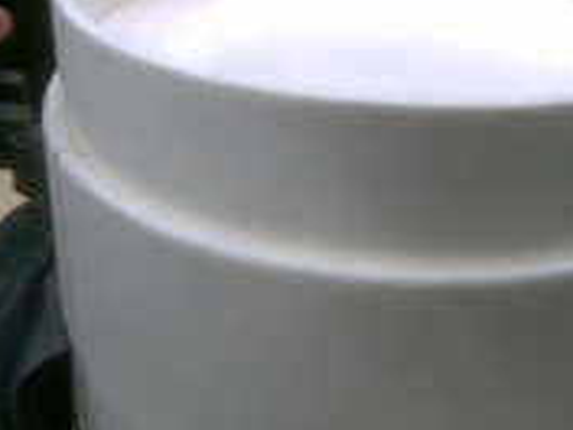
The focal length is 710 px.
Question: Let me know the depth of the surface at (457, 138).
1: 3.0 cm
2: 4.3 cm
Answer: 2: 4.3 cm

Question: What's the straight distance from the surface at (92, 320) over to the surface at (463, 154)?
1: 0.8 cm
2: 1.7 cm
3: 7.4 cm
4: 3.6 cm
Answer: 4: 3.6 cm

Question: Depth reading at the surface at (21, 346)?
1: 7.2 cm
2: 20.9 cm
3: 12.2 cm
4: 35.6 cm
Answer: 1: 7.2 cm

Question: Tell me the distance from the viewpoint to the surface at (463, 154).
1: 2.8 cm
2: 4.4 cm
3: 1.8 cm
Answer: 2: 4.4 cm

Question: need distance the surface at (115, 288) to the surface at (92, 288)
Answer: 0.4 cm.

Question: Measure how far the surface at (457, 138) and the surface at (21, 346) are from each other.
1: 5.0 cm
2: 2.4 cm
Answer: 1: 5.0 cm

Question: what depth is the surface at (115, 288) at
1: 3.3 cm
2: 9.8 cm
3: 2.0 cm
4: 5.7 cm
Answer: 4: 5.7 cm

